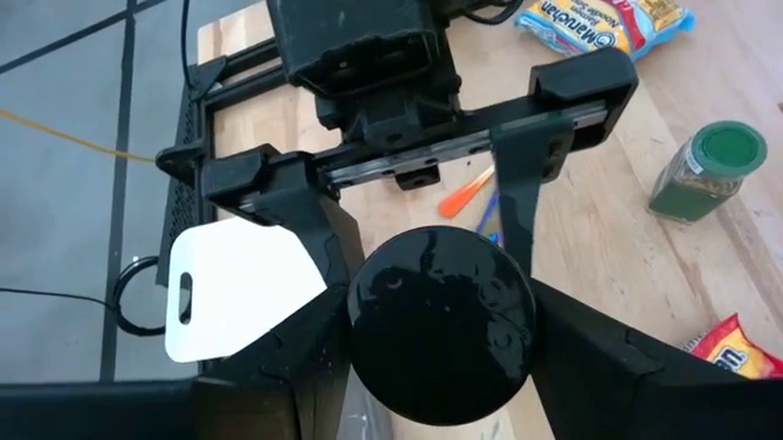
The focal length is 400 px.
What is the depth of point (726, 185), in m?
0.293
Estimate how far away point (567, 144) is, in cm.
15.4
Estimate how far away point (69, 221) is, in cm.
186.9
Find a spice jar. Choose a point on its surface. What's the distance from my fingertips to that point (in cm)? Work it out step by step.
Where the fingertips would meet: pixel (431, 293), depth ≈ 11.0 cm
Spice jar: pixel (722, 154), depth ≈ 28.2 cm
Ahead = object depth - fingertip depth = 28.2 - 11.0 = 17.2 cm
Right of the fingertips ≈ 22.6 cm
Down from the fingertips ≈ -6.9 cm
Distance = √(ahead² + right² + down²) = √(17.2² + 22.6² + (-6.9)²) = 29.2 cm
